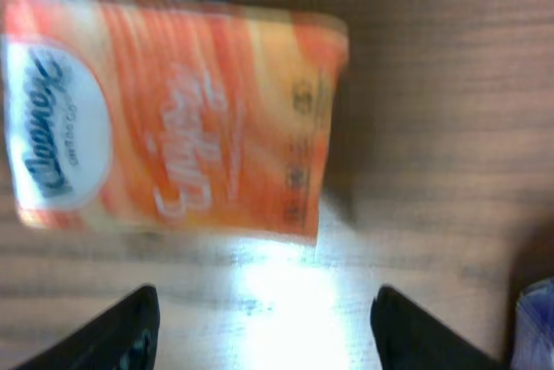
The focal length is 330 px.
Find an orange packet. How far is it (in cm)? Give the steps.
Location: (170, 97)
Opposite edges: (6, 111), (329, 123)
Apparent size = √((329 - 6)² + (123 - 111)²) = 323 px
True size ≈ 7.0 cm
Depth = focal length · true size / apparent size = 330 · 7.0 / 323 = 7.2 cm
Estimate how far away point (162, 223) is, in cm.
7.9
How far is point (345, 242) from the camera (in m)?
0.117
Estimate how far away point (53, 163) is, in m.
0.074
